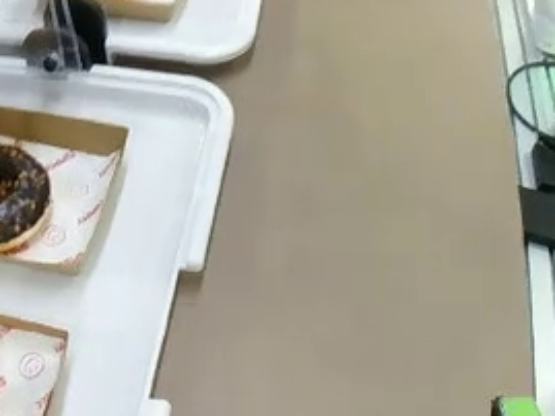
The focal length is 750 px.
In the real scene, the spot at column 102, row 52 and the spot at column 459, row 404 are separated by 40 centimeters, point to point.
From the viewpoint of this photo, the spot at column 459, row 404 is 49 centimeters away.
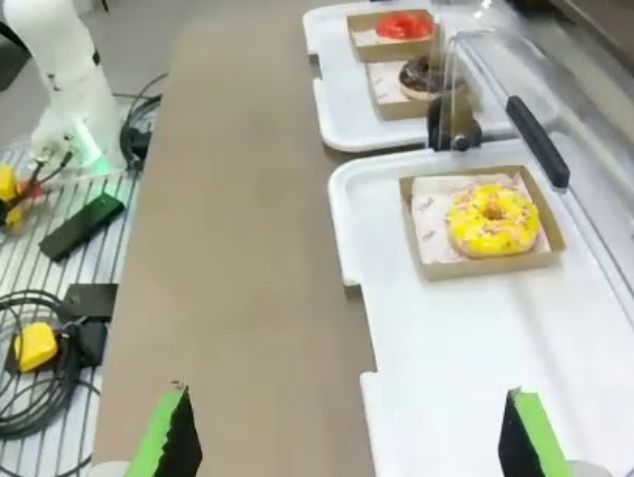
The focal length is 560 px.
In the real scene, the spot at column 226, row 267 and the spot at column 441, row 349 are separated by 24 centimeters, point to point.
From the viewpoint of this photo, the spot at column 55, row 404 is 64 centimeters away.
